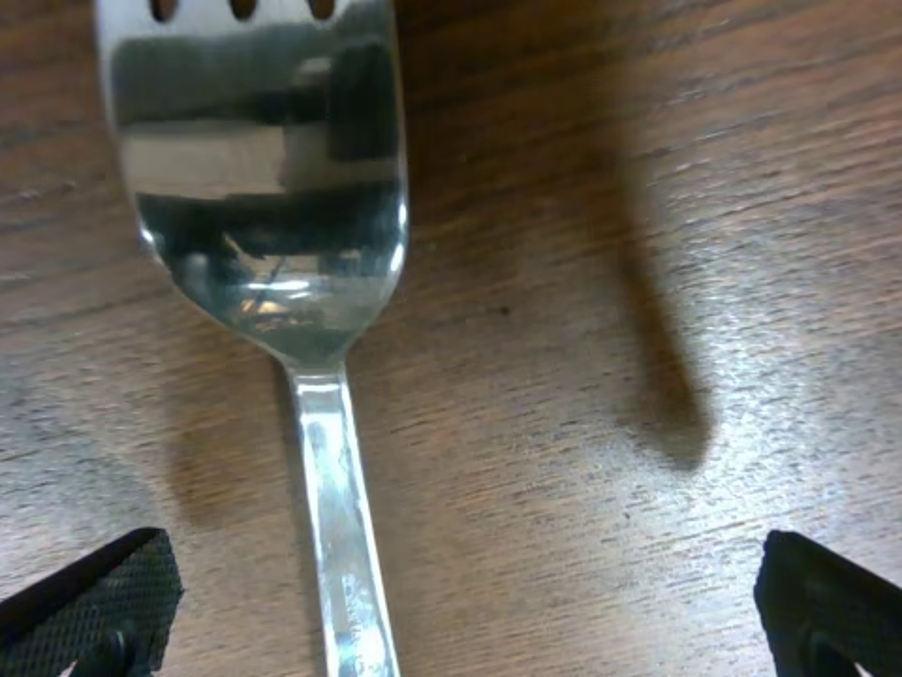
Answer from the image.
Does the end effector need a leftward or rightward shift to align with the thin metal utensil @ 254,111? Left.
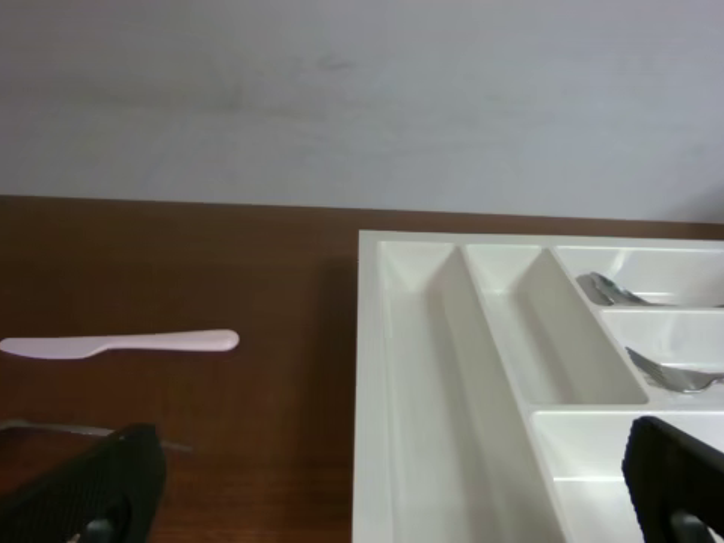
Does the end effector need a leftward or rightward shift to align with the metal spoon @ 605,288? Right.
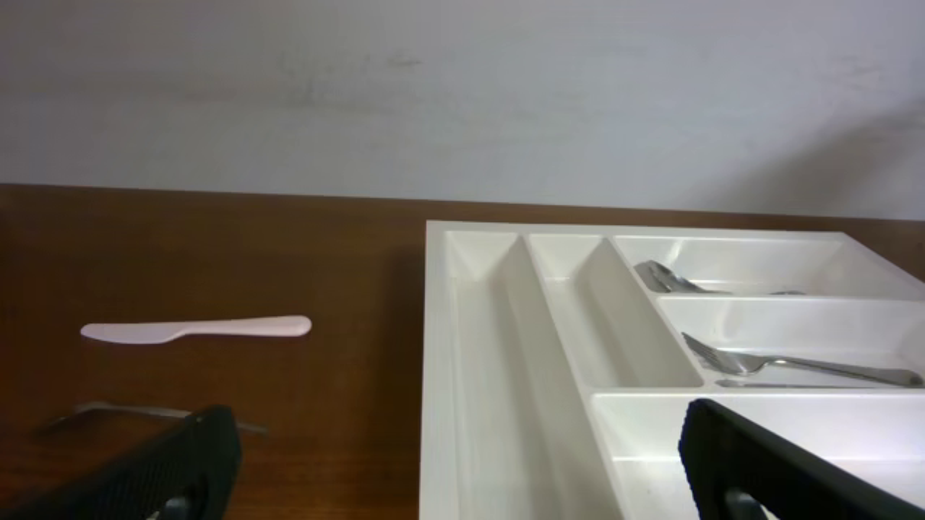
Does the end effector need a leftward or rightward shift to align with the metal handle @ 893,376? Right.
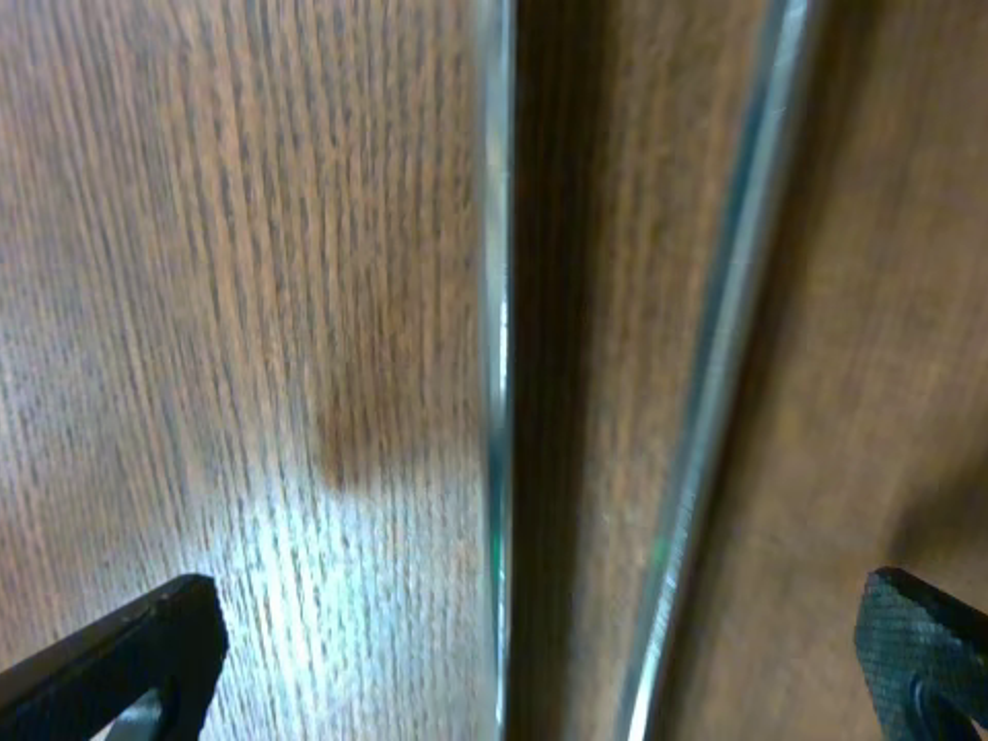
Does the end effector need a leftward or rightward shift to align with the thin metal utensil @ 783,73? Right.
